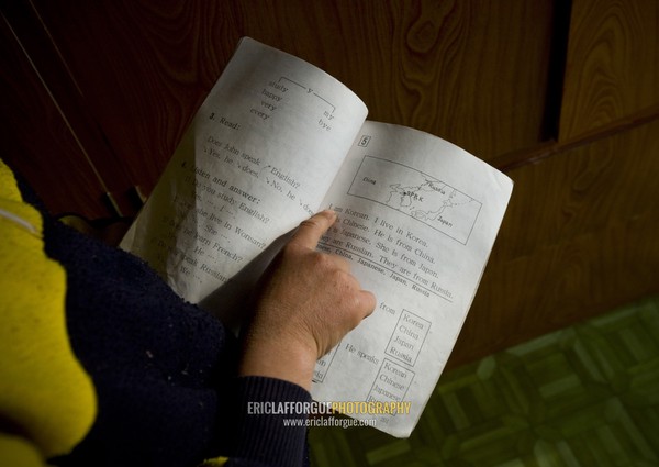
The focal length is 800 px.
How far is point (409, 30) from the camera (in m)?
0.669
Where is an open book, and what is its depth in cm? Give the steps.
Pixel: (378, 225)
Edge pixels: (193, 120), (460, 324)
Size in pixels = √((460 - 193)² + (324 - 120)²) = 336 px
Actual size ≈ 25.5 cm
Distance = focal length × actual size / size in pixels = 800 × 25.5 / 336 = 60.7 cm
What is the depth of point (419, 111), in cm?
73.8
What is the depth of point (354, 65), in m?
0.688
